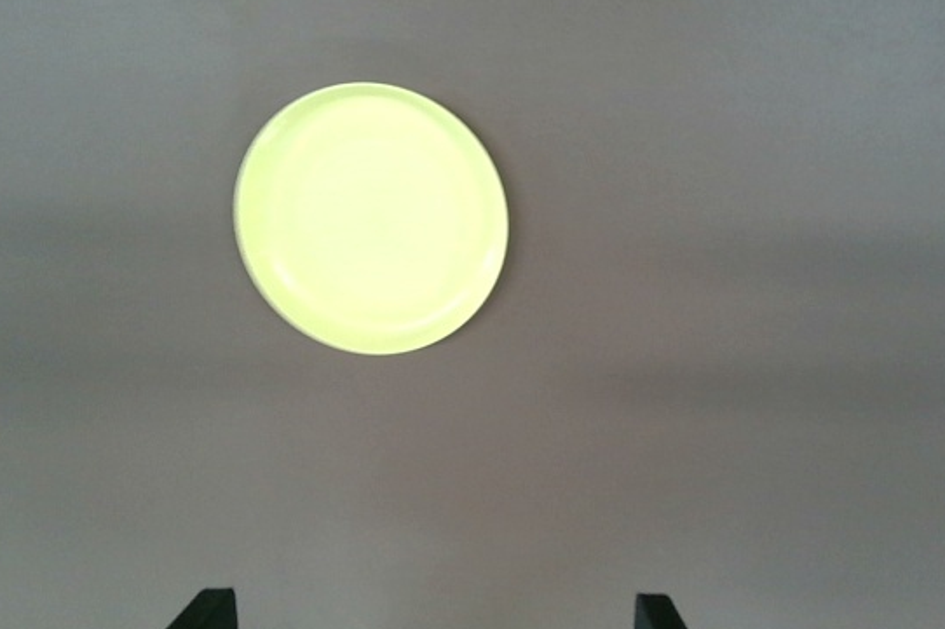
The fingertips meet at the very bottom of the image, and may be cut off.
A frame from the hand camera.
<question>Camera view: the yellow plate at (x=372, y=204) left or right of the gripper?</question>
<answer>left</answer>
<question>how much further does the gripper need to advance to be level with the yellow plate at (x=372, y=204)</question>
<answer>32.3 cm</answer>
